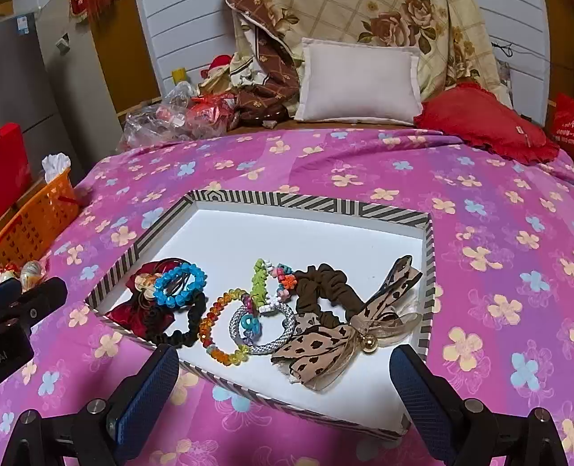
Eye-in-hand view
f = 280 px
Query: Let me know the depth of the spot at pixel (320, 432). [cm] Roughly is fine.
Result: 16
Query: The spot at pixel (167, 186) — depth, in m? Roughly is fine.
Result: 0.53
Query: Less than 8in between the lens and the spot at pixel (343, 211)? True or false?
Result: false
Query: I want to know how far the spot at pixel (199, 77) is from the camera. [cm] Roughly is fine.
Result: 106
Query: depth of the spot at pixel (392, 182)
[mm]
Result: 411
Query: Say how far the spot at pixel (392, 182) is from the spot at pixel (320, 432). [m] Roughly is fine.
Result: 0.37
